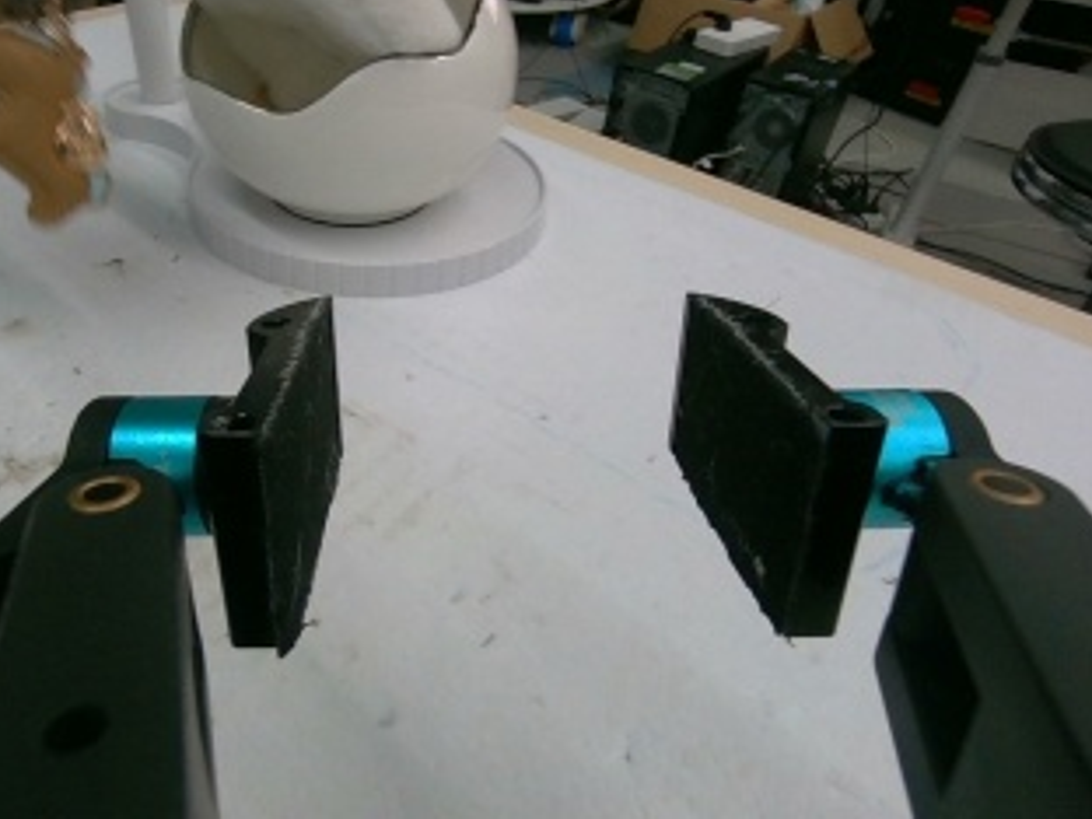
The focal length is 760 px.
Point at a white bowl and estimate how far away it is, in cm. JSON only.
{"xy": [358, 159], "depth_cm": 27.7}
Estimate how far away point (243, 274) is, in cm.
31.3
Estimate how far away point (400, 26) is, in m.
0.25
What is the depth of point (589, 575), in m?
0.21
